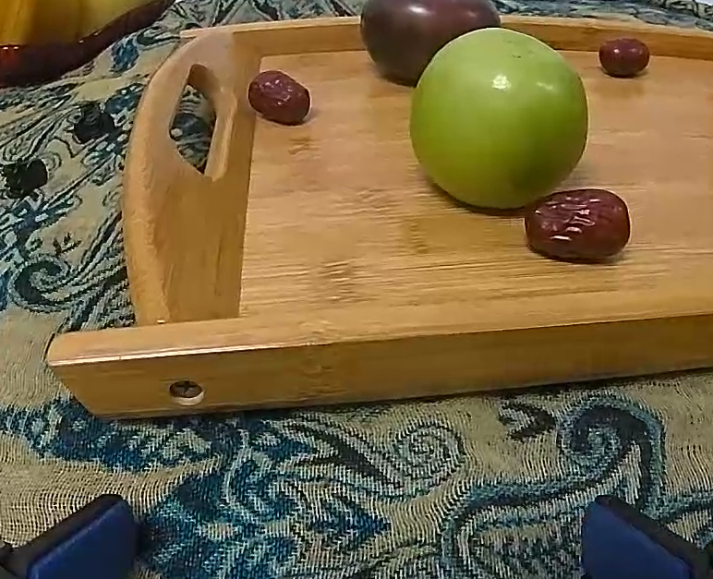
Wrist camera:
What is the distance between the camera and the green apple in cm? 20
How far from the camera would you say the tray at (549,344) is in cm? 16
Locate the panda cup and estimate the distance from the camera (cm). not visible
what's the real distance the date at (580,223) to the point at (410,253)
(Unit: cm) 5
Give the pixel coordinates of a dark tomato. (412,25)
